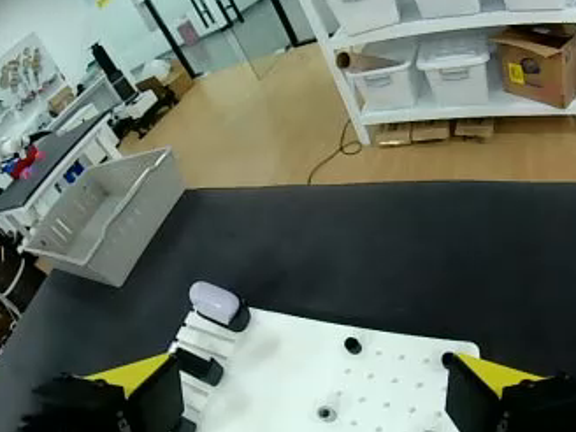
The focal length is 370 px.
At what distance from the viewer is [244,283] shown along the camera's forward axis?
16.02 inches

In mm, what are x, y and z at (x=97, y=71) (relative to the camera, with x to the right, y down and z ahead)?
(-2314, -1734, 3797)

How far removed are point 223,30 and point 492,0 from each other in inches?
129.73

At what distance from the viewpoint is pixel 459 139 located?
5.120ft

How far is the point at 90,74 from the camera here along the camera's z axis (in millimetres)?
3859

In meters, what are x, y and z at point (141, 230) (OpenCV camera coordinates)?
(-0.228, 0.021, 0.546)

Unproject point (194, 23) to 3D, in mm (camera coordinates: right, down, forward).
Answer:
(-1127, -2214, 3794)

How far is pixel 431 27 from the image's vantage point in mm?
1227

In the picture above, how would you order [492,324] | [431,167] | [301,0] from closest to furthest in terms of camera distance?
[492,324]
[301,0]
[431,167]

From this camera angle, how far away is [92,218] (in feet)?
2.475

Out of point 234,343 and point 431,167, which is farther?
point 431,167

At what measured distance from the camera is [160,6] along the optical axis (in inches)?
146.37

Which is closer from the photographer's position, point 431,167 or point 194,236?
point 194,236

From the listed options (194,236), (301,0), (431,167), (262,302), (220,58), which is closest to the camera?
(262,302)

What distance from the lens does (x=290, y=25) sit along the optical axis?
343.1cm

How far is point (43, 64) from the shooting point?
3572mm

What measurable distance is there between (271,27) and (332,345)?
3.823 meters

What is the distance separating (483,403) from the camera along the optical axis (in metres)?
0.071

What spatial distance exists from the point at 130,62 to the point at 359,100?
3.915 m

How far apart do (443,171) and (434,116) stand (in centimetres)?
26.7

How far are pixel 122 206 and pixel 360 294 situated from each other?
370 mm

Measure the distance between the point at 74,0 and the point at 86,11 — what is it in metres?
0.250

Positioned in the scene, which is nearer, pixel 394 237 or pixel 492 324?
pixel 492 324
